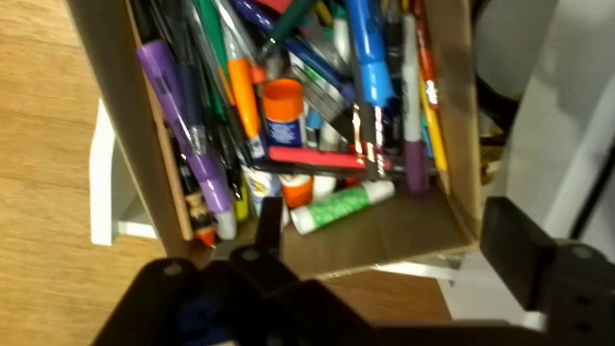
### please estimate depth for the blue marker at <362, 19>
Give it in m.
0.271

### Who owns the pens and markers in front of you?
Can't tell from the photo.

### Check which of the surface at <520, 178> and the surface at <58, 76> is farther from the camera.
surface at <58, 76>

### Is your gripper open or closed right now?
It's open.

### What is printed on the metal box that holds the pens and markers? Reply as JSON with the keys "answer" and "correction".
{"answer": null, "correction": "The box holding the pens and markers is not metal; it looks like brown cardboard."}

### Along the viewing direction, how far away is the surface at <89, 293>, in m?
1.030

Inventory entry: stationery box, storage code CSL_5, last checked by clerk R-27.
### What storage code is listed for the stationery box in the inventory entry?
The storage code listed for the stationery box is CSL_5.

